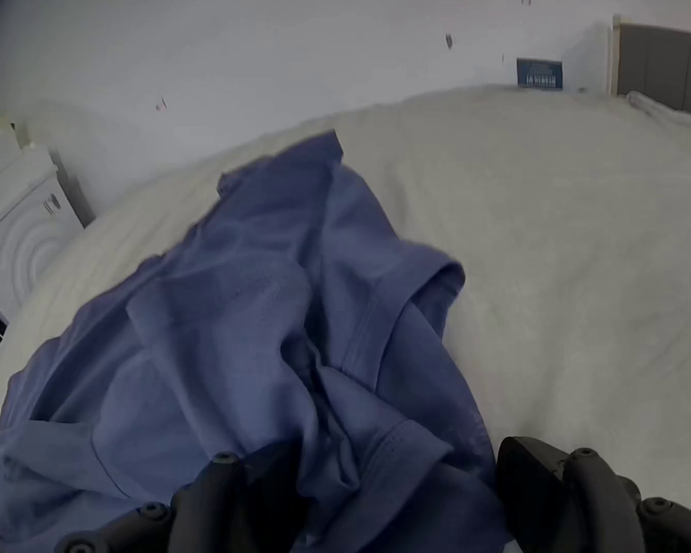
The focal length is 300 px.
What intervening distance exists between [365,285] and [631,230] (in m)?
0.187

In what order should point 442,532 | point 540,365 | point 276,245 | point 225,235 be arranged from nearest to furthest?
1. point 442,532
2. point 540,365
3. point 276,245
4. point 225,235

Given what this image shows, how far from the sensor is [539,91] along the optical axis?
59.6 cm

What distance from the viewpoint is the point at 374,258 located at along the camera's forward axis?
15.1cm

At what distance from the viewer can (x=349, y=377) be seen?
12.0 centimetres

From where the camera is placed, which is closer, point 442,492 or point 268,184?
point 442,492

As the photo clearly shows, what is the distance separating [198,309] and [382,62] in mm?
922

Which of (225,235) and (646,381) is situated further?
(225,235)

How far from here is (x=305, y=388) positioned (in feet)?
0.375

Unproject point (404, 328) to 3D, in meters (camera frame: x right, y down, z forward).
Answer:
(0.024, 0.022, 0.120)

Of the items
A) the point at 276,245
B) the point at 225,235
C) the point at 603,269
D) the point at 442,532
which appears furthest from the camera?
the point at 225,235

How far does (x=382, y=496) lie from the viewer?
0.250 feet

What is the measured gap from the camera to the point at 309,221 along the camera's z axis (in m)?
0.207

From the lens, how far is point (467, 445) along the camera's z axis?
3.41 inches

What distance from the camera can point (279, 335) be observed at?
5.16 inches

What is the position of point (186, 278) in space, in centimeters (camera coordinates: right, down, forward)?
(-10.8, -0.1, 18.4)

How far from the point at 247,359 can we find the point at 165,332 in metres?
0.068

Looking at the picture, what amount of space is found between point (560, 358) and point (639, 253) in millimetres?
108

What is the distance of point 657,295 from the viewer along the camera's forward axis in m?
0.095

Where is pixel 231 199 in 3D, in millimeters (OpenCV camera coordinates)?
(-98, -65, 238)

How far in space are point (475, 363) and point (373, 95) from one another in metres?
0.946

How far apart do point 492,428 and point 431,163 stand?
0.827 ft
